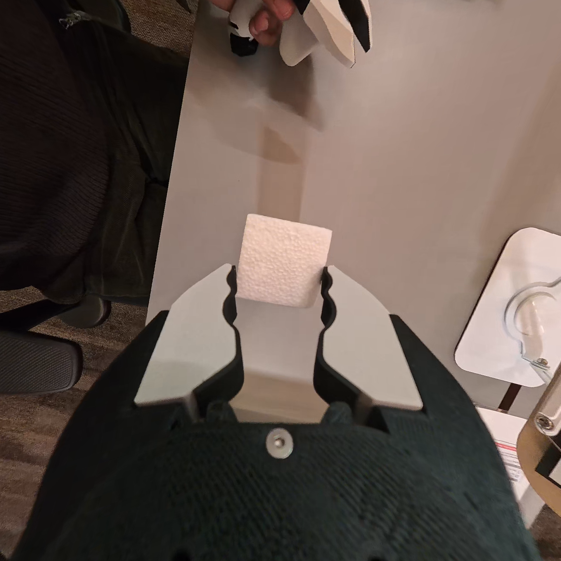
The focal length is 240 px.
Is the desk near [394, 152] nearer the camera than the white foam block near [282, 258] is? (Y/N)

N

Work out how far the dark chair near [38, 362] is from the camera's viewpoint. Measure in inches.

11.6 in

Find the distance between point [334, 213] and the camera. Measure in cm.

32.0 cm

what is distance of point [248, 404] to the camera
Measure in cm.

37.7 cm

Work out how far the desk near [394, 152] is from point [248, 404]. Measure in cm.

42.2 cm

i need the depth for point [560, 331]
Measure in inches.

14.1 in

